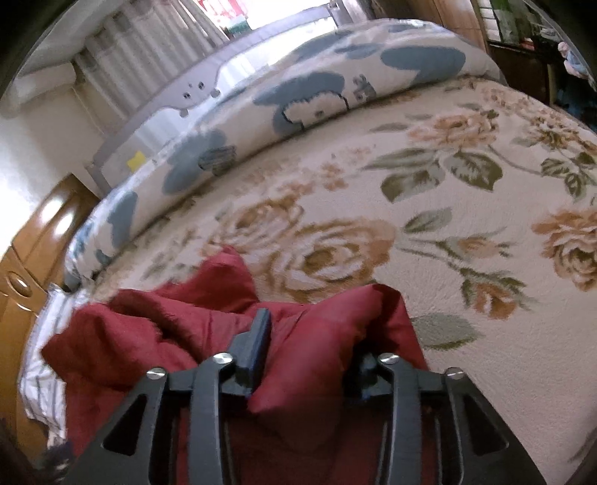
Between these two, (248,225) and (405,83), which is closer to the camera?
(248,225)

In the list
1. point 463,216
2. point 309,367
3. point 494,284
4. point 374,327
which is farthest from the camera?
point 463,216

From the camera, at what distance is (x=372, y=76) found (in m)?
0.419

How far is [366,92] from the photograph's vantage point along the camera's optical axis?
1.447 ft

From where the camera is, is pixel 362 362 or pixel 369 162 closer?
pixel 362 362

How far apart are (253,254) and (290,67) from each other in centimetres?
60.5

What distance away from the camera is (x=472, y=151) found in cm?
23.5

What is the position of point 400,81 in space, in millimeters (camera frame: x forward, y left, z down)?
(421, -248, -445)

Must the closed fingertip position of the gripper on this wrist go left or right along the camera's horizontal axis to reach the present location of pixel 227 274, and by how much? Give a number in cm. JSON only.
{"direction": "left", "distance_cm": 7.3}

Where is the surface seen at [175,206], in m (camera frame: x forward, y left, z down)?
(0.600, 0.382, -0.150)

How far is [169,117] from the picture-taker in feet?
3.158

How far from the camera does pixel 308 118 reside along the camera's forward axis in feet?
1.559

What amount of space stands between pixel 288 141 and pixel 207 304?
0.439 m

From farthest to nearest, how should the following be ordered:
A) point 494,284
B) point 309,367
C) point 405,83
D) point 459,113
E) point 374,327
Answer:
point 405,83 > point 459,113 > point 494,284 > point 374,327 > point 309,367

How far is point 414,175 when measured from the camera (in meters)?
0.254

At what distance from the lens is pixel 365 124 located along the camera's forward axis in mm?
396

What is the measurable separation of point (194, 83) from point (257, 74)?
61.1 centimetres

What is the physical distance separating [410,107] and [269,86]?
364mm

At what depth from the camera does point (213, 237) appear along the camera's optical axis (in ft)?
1.210

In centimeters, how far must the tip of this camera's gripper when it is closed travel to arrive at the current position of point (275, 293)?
11.4

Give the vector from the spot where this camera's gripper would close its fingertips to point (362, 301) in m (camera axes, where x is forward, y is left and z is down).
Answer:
(-0.023, -0.027, -0.015)

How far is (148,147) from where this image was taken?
3.436 feet

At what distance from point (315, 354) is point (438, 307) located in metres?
0.124

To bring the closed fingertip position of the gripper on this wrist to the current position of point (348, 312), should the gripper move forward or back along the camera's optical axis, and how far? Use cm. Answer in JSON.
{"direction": "back", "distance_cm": 2.7}

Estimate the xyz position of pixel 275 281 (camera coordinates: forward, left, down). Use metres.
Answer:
(0.250, 0.030, 0.028)

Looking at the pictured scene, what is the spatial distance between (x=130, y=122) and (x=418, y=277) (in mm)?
1563

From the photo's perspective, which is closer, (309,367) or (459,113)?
(309,367)
